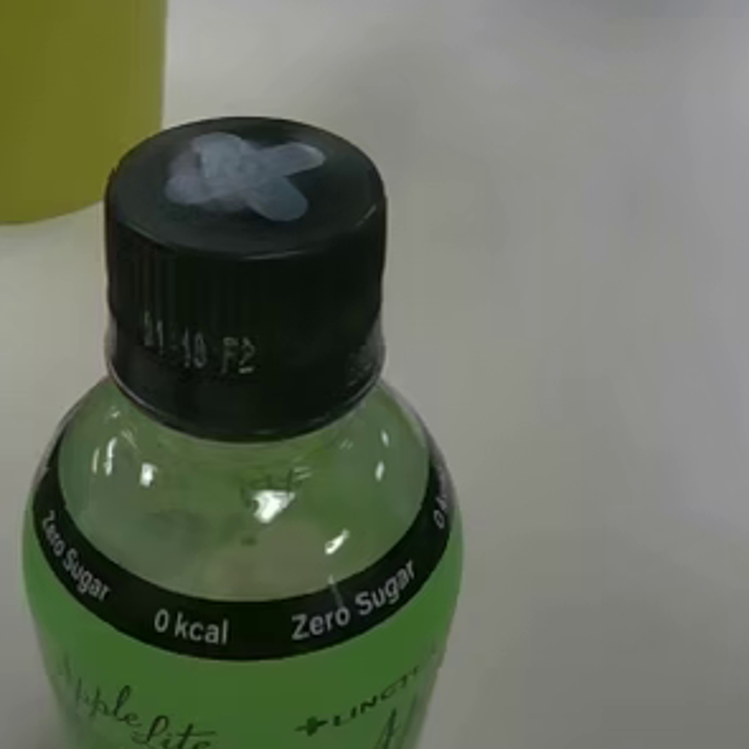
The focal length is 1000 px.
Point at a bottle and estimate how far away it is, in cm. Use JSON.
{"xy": [242, 592], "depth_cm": 11.8}
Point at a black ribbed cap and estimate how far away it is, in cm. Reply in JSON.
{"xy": [234, 278], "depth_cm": 9.6}
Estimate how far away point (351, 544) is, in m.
0.120
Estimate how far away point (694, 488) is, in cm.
35.4
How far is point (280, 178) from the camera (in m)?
0.102
